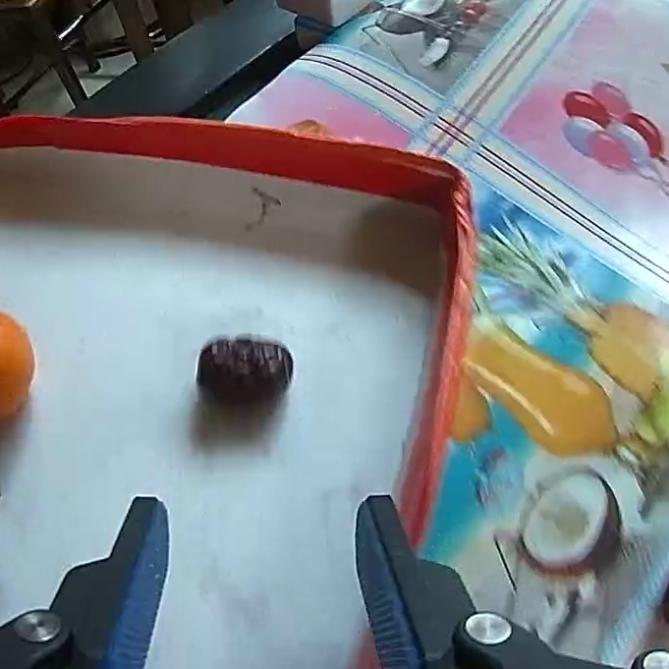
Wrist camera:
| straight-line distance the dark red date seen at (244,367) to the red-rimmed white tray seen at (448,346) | 5cm. |
